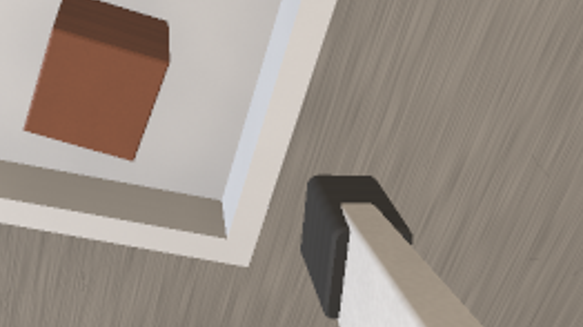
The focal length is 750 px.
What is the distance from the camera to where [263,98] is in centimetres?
18.3

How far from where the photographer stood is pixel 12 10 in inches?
6.78

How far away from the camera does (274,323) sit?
0.240 m

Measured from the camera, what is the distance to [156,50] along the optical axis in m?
0.162

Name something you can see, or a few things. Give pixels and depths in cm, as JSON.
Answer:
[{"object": "cube", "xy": [99, 76], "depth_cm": 15.7}]

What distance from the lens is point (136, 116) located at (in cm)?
16.4
